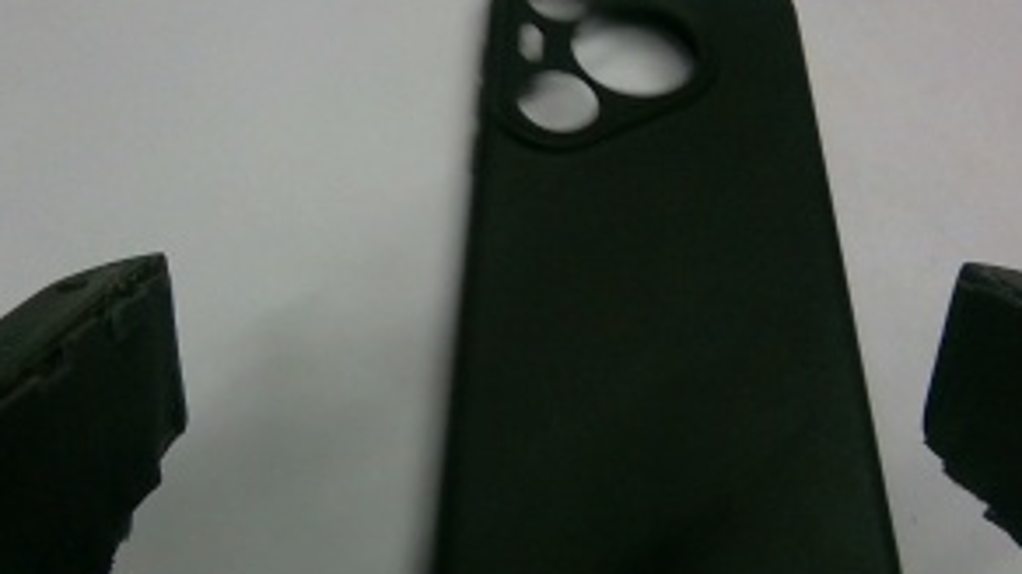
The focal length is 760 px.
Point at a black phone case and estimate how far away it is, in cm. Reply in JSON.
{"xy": [666, 540], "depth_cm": 12.6}
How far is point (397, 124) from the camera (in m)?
0.183
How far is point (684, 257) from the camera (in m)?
0.153
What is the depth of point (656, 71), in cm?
18.1
